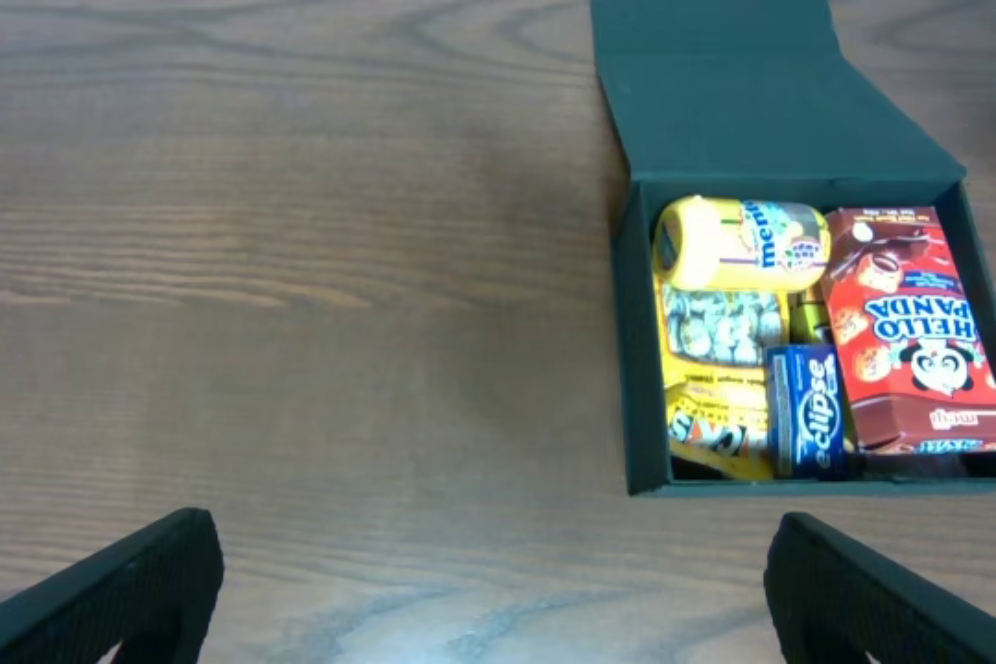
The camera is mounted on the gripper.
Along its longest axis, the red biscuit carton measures 14 centimetres.
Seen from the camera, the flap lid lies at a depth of 43 centimetres.
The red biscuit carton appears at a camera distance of 31 centimetres.
